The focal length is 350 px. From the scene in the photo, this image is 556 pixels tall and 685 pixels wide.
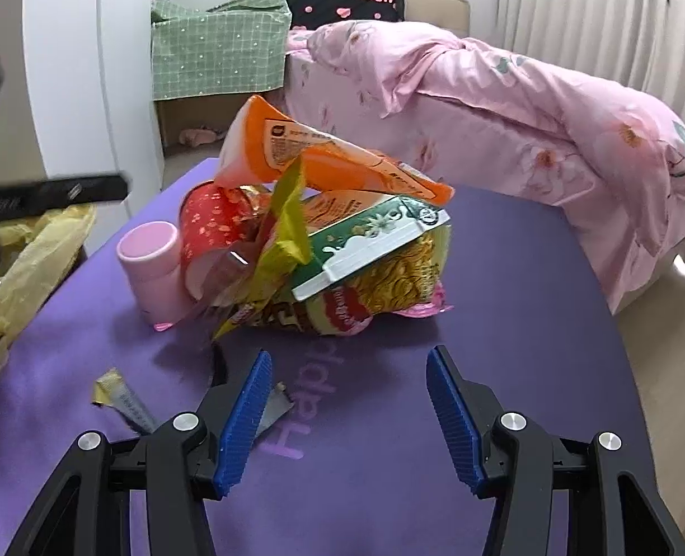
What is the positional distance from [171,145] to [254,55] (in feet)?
2.680

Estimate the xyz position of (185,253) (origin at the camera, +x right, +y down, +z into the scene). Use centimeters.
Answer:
(-10.6, -1.6, 21.7)

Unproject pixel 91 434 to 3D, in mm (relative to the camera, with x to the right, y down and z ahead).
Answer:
(-64, 40, 64)

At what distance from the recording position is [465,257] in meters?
0.321

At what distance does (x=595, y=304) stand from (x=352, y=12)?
2130 mm

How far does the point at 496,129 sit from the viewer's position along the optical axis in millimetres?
505

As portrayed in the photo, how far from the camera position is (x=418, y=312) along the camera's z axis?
240 millimetres

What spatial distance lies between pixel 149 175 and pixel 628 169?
55.88 inches

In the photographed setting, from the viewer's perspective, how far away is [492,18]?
6.731 feet

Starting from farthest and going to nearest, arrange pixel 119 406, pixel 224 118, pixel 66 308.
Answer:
pixel 224 118 > pixel 66 308 > pixel 119 406

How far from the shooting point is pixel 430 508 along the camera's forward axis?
154mm

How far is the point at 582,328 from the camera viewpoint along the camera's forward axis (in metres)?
0.252

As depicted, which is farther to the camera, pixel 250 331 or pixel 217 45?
pixel 217 45

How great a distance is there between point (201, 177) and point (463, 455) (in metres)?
0.469

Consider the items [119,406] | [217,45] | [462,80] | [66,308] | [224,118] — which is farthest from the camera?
[224,118]

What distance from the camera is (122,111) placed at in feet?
2.442

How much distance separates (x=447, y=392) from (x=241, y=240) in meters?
0.174

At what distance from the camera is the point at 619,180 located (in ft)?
1.071

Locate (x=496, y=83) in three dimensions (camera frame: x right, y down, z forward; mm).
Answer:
(261, -330, 478)

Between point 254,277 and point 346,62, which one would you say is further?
point 346,62

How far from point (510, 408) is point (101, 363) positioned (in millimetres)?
296

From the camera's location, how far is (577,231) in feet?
1.377

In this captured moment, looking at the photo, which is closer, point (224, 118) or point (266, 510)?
point (266, 510)
